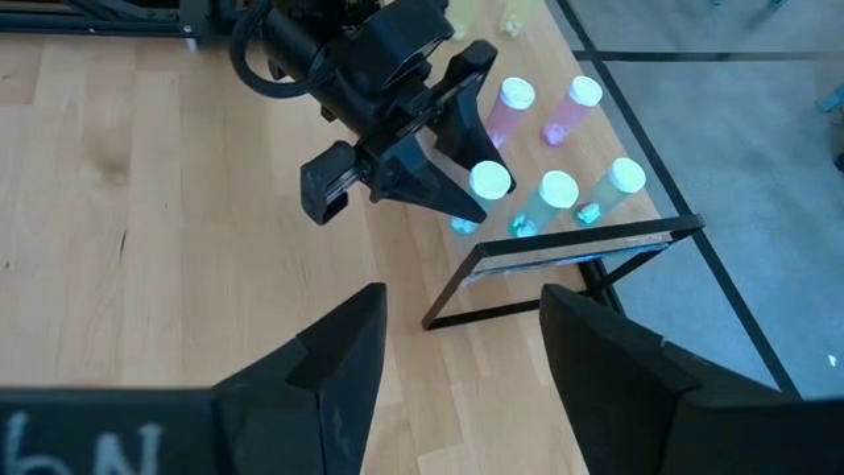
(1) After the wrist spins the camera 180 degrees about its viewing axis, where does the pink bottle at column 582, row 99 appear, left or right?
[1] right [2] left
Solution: 2
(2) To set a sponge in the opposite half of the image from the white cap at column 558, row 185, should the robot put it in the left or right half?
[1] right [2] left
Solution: 2
